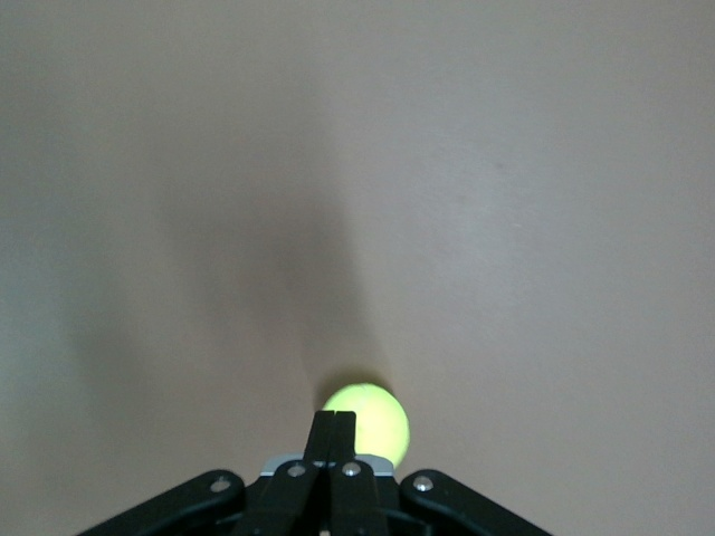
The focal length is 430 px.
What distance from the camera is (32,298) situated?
334 millimetres

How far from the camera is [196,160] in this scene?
30.8 centimetres

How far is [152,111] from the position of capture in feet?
0.998

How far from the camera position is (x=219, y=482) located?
0.357 ft

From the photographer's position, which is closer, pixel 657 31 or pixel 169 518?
pixel 169 518

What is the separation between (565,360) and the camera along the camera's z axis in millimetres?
314

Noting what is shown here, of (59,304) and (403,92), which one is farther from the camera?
(59,304)

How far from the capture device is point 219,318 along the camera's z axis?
12.78 inches

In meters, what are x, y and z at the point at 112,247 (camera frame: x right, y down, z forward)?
(-0.185, -0.019, 0.319)

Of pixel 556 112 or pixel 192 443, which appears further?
pixel 192 443

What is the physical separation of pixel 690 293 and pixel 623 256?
0.055 metres

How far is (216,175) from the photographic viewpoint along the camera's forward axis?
309 millimetres

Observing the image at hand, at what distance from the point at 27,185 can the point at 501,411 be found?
389 millimetres

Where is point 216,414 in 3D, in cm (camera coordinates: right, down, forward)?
(-11.4, 11.1, 33.8)

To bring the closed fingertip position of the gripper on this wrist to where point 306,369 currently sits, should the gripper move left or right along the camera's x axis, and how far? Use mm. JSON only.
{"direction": "left", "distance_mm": 31}

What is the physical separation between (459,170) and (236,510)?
0.822ft

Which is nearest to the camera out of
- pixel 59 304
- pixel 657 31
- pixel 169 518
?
pixel 169 518

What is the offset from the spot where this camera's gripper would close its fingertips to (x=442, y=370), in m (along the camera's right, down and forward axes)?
(0.071, 0.010, 0.156)

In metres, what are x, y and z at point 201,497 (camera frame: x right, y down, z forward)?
(-0.039, 0.055, 0.104)

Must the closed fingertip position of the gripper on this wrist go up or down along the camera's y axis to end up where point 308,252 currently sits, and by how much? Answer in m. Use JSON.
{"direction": "up", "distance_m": 0.077}

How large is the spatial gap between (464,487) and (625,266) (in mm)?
256

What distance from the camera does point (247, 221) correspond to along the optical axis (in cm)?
31.2

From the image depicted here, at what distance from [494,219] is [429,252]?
50mm

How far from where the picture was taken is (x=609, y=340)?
0.310m

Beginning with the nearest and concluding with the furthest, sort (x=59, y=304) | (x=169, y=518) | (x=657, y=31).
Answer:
1. (x=169, y=518)
2. (x=657, y=31)
3. (x=59, y=304)

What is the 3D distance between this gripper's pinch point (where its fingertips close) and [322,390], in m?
0.169

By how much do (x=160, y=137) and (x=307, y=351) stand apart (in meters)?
0.187
